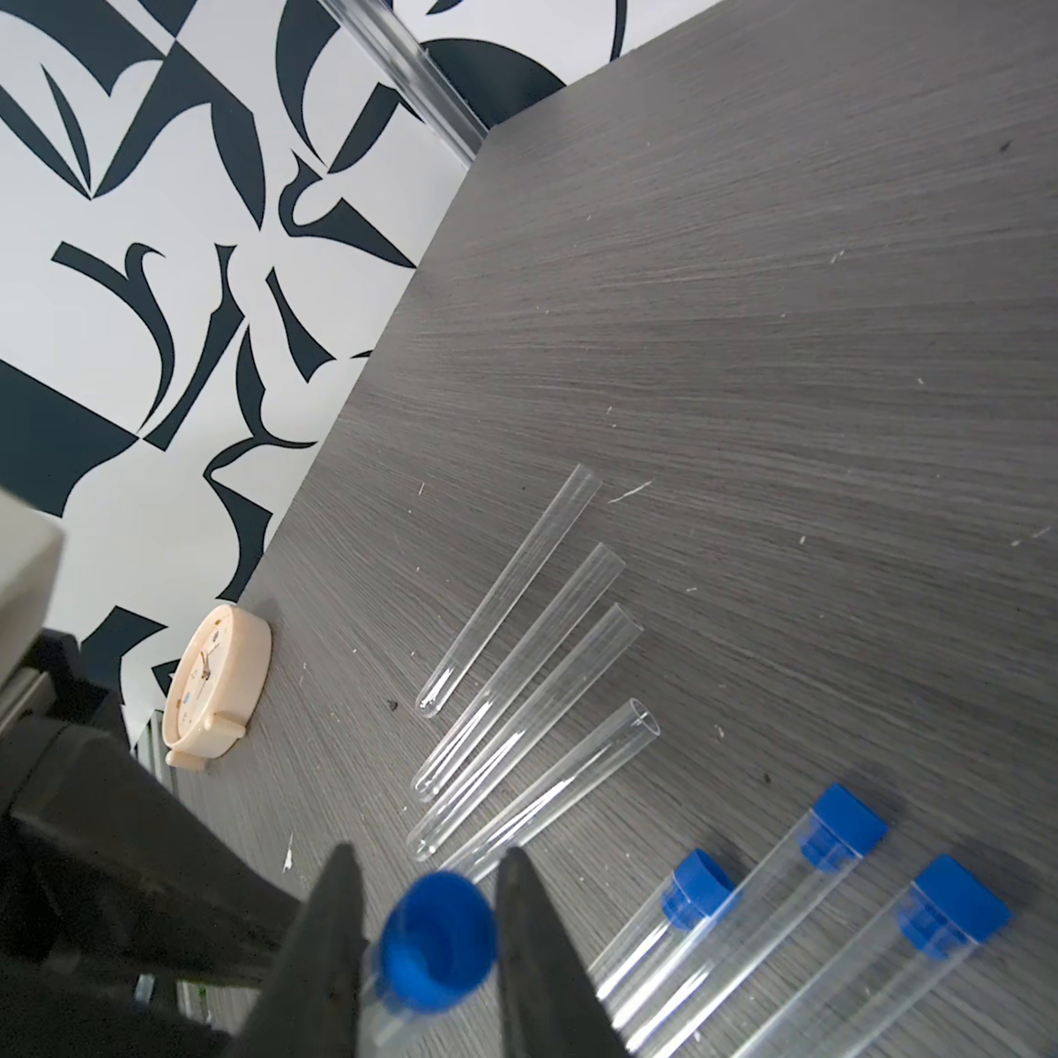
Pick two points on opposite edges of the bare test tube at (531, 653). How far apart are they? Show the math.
Physical span: about 15.6 cm
Edge pixels: (416, 795), (613, 552)
Span in pixels = sqrt((613 - 416)^2 + (795 - 552)^2) = 313 px
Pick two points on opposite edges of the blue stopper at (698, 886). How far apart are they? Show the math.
Physical span: about 2.4 cm
Edge pixels: (667, 918), (719, 866)
Span in pixels = sqrt((719 - 667)^2 + (918 - 866)^2) = 74 px
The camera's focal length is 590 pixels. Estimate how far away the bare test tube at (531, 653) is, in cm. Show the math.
Depth = focal length * physical span / span in pixels = 590 * 15.6 / 313 = 29.4 cm
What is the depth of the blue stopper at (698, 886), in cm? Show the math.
Depth = focal length * physical span / span in pixels = 590 * 2.4 / 74 = 19.1 cm
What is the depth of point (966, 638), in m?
0.17
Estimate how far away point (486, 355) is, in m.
0.46
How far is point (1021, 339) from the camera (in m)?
0.19
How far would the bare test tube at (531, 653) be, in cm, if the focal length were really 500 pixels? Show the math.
Depth = focal length * physical span / span in pixels = 500 * 15.6 / 313 = 24.9 cm
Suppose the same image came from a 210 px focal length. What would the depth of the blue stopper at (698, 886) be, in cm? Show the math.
Depth = focal length * physical span / span in pixels = 210 * 2.4 / 74 = 6.8 cm
